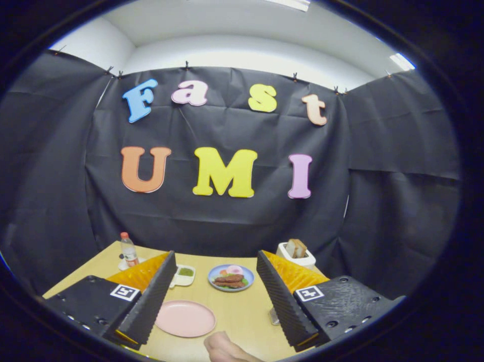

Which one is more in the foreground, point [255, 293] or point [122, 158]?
Point [255, 293]
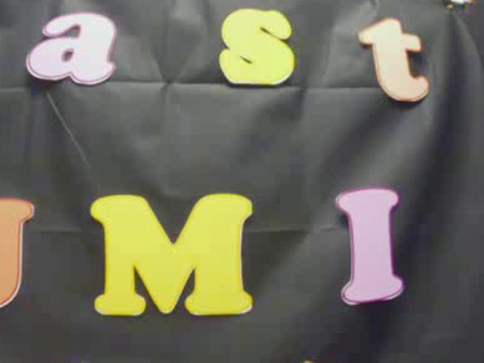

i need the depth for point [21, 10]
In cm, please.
95.1cm
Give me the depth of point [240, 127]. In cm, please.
94.6cm
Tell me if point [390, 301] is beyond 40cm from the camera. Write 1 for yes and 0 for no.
1
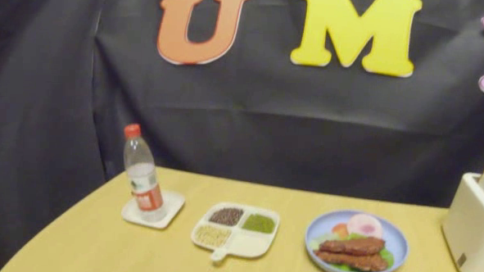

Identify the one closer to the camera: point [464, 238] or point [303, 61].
Point [464, 238]
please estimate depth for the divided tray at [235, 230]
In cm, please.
49.2cm
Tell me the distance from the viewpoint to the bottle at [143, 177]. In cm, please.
51.0cm
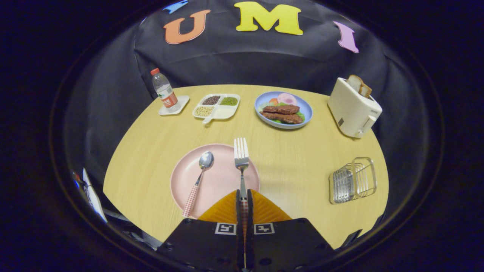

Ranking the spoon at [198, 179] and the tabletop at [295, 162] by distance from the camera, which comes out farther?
The tabletop
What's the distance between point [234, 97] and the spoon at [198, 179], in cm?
36.8cm
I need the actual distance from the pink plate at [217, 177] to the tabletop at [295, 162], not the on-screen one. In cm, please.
19.8cm
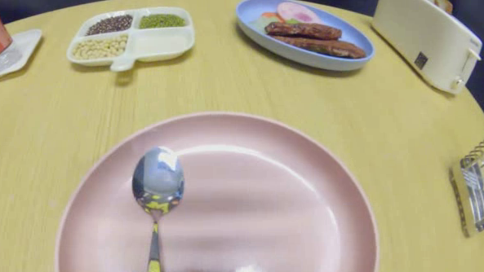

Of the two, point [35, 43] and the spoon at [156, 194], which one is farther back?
Point [35, 43]
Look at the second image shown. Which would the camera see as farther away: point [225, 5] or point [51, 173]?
Point [225, 5]
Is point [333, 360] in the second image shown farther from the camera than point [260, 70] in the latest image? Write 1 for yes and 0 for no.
1
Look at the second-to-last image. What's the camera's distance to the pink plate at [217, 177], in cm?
26.6cm
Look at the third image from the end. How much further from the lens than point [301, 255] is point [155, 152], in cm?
49.9cm
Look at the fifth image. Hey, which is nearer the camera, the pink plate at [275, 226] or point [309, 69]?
The pink plate at [275, 226]
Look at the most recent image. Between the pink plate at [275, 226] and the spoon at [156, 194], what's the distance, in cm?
8.5cm
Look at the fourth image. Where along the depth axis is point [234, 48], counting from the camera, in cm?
46.2cm
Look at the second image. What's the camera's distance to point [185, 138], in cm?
91.9cm
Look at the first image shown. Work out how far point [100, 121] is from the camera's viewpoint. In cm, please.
71.1cm
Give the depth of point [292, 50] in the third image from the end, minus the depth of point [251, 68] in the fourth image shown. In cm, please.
14.9cm
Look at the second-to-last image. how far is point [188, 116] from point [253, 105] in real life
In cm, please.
25.2cm
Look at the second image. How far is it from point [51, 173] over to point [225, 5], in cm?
71.5cm
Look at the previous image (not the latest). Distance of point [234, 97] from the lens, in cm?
46.3cm
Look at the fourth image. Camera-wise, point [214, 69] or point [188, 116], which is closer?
Point [188, 116]
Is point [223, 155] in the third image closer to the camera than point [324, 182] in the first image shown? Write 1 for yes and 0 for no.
1
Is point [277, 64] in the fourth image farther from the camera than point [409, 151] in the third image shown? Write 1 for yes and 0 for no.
0
